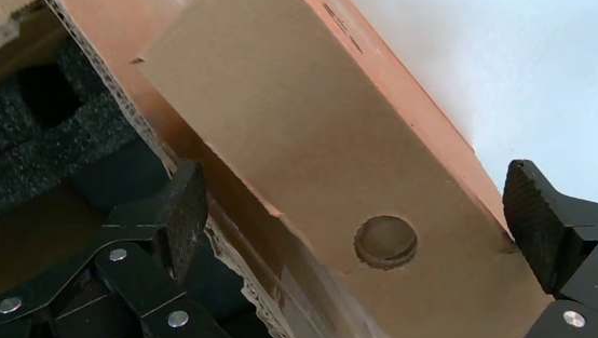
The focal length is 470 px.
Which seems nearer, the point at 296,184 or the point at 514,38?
the point at 296,184

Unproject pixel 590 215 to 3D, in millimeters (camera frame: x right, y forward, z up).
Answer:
(76, 120, -12)

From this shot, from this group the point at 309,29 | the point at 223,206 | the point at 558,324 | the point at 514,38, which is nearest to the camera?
the point at 558,324

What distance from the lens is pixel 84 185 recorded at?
1.479 feet

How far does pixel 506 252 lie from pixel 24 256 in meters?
0.411

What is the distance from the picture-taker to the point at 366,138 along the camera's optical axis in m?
0.145

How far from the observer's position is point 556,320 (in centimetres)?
8.3

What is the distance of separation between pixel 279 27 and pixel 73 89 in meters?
0.259

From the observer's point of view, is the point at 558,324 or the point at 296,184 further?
the point at 296,184

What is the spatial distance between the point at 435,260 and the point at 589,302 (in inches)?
2.73

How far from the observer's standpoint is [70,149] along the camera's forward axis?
0.349 meters

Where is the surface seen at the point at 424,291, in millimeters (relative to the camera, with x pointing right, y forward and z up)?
(43, 161, -42)

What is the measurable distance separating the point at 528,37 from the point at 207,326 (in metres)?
0.308

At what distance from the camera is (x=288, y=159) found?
0.496 ft

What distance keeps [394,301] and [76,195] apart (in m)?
0.385

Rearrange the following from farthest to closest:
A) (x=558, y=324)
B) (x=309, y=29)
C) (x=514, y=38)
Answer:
(x=514, y=38) > (x=309, y=29) > (x=558, y=324)

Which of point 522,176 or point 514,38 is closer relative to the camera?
point 522,176

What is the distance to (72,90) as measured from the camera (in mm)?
341

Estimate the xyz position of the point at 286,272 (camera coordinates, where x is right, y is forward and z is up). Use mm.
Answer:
(-6, 232, -50)

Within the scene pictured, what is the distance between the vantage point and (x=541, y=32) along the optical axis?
0.309 meters

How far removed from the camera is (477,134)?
0.342m

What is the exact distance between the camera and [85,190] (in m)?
0.455

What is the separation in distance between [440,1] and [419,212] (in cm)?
20.8
